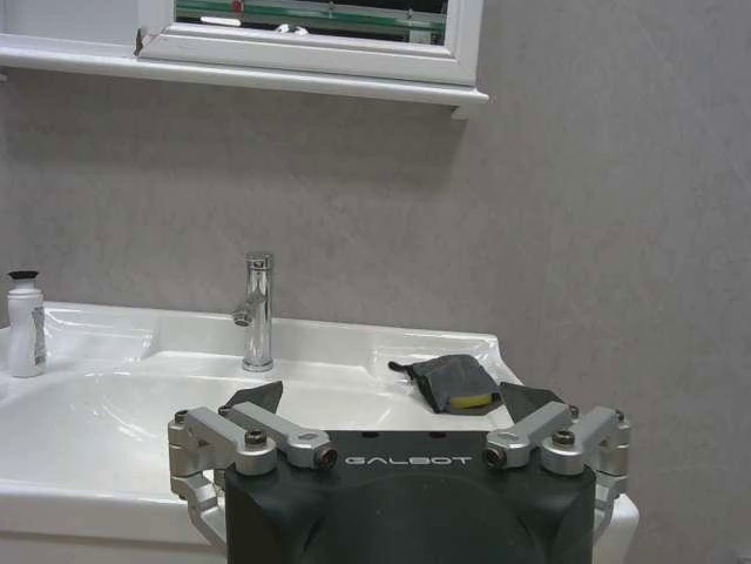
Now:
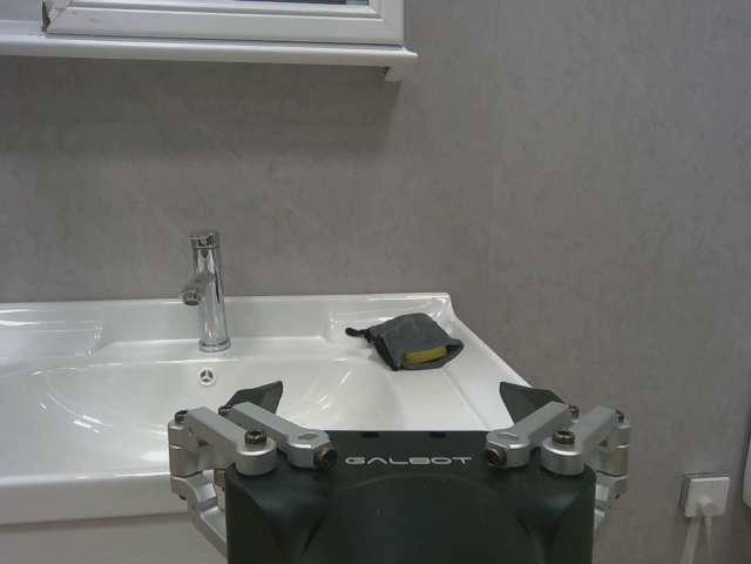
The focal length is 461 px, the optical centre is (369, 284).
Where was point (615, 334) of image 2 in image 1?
[670, 396]
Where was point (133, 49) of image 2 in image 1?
[214, 76]
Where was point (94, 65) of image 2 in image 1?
[175, 86]
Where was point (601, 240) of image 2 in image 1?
[662, 296]
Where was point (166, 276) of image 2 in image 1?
[218, 292]
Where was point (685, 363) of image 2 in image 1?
[748, 436]
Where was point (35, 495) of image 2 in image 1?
[85, 510]
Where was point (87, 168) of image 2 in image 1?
[157, 182]
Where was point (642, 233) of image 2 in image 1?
[708, 292]
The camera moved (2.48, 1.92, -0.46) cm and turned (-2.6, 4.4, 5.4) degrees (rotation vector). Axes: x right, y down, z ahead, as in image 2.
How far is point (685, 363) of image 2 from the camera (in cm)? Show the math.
In image 1: (748, 436)
Lens distortion: small
Corrected for the turn = (748, 436) rotated by (2.6, -4.4, -5.4) degrees = (699, 373)
Disparity in x = 699 - 685 = 14 px
Pixels from centre = 699 - 369 = 330 px
Depth = (focal length × move right - pixels from centre × move ahead) / disparity = (461 × 2.48 - 330 × (-0.46)) / 14 = (1143.28 - (-151.8)) / 14 = 1295.08 / 14 = 92.5 cm
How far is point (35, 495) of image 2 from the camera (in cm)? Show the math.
In image 1: (85, 510)
Lens distortion: small
Corrected for the turn = (85, 510) rotated by (2.6, -4.4, -5.4) degrees = (64, 523)
Disparity in x = 64 - 35 = 29 px
Pixels from centre = 64 - 369 = -305 px
Depth = (focal length × move right - pixels from centre × move ahead) / disparity = (461 × 2.48 - (-305) × (-0.46)) / 29 = (1143.28 - 140.3) / 29 = 1002.98 / 29 = 34.6 cm
